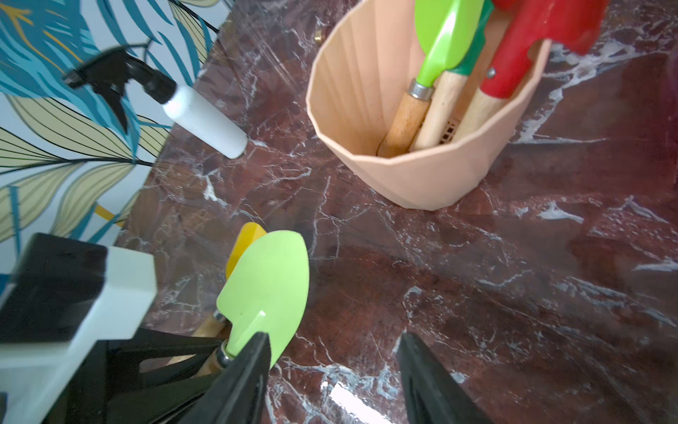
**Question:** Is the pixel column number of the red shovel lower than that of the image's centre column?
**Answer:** no

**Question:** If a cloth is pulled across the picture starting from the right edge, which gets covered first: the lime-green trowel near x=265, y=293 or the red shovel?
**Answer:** the red shovel

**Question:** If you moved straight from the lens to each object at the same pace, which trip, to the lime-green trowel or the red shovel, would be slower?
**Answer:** the lime-green trowel

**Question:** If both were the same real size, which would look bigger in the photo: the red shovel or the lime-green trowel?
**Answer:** the red shovel

